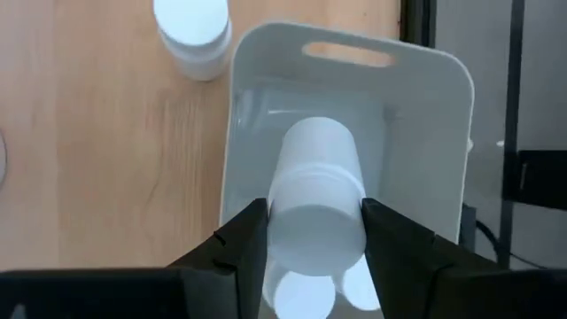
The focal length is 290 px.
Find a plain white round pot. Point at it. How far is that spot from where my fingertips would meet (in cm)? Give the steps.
Where the fingertips would meet: at (312, 208), depth ≈ 10.9 cm
Plain white round pot: at (315, 226), depth ≈ 9.5 cm
Ahead = object depth - fingertip depth = 9.5 - 10.9 = -1.4 cm
Right of the fingertips ≈ 0.0 cm
Down from the fingertips ≈ 0.4 cm
Total distance = √(ahead² + right² + down²) = √((-1.4)² + 0.0² + 0.4²) = 1.5 cm
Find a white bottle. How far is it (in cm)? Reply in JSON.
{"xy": [193, 20], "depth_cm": 14.1}
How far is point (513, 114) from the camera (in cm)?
127.7
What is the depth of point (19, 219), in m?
0.189
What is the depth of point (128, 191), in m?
0.203
